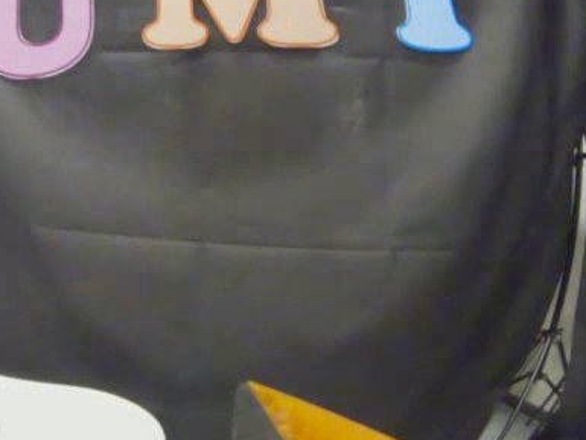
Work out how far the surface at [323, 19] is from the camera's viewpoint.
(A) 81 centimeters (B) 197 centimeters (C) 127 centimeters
(A) 81 centimeters
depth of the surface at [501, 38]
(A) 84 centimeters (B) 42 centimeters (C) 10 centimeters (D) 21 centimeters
(A) 84 centimeters
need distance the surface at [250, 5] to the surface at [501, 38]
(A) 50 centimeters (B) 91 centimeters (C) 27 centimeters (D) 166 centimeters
(A) 50 centimeters
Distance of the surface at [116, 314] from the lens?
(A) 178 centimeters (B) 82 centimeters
(B) 82 centimeters
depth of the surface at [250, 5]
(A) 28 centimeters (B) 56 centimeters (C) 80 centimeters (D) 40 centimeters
(C) 80 centimeters
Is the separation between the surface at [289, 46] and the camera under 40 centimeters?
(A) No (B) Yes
(A) No
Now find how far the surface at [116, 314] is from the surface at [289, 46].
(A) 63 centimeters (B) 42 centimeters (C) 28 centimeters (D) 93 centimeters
(A) 63 centimeters
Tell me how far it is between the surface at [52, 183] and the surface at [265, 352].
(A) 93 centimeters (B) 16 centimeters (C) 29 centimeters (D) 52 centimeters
(D) 52 centimeters
